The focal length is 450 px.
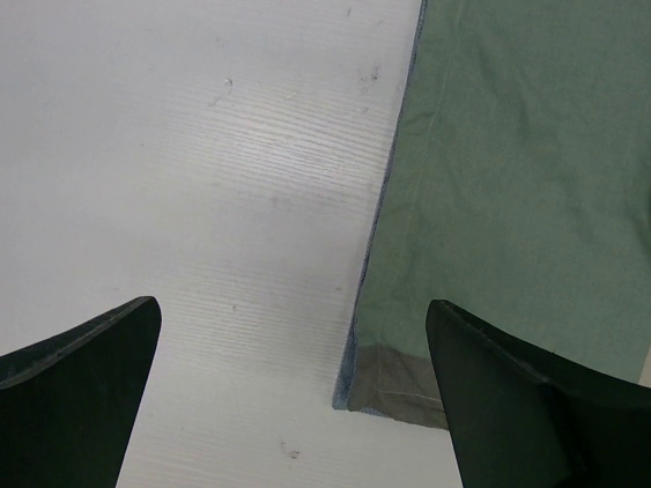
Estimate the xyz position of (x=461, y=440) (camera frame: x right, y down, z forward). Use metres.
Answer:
(0.035, 0.051, 0.116)

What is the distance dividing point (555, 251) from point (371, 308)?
132 millimetres

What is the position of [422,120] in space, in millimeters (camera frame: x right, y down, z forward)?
(64, -81, 301)

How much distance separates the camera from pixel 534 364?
3.53 inches

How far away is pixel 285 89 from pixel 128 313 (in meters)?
0.216

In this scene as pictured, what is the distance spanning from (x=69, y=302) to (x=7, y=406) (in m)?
0.273

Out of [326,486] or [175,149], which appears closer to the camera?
[175,149]

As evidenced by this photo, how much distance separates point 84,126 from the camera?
0.299 m

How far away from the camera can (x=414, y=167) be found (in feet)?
0.998

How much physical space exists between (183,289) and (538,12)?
29.8 cm

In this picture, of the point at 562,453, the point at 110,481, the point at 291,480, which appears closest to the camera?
the point at 562,453

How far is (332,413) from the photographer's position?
0.326 m

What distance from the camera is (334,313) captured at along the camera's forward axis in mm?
317

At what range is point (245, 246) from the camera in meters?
0.311

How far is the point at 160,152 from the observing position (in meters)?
0.302

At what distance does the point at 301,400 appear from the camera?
1.063 ft

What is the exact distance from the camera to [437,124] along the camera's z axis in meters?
0.301

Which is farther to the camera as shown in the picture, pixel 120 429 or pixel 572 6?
pixel 572 6

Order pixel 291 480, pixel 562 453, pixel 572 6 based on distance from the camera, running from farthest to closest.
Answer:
pixel 291 480 > pixel 572 6 > pixel 562 453

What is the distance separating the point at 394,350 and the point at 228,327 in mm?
119

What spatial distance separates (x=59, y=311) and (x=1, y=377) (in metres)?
0.271

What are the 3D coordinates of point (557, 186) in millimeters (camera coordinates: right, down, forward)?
(156, -38, 308)

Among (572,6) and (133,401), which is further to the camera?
(572,6)
